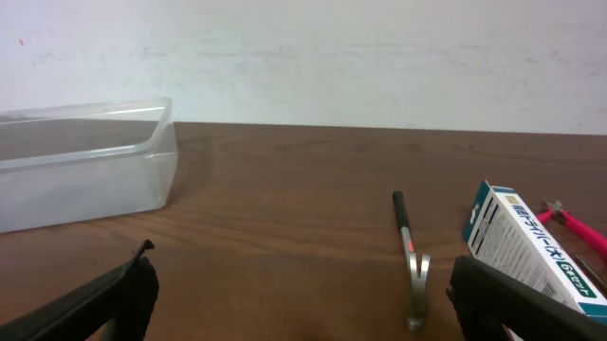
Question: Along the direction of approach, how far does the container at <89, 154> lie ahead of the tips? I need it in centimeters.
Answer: Approx. 22.8 cm

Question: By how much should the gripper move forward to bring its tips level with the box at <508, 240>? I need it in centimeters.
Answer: Approx. 14.1 cm

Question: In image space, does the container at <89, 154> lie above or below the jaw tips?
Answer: Above

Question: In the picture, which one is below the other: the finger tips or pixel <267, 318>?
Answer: Pixel <267, 318>

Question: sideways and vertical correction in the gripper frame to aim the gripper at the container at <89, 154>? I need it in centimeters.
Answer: 22.6 cm to the left and 5.0 cm down

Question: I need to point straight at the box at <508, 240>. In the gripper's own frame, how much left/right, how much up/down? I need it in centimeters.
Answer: 17.6 cm to the right and 9.2 cm down

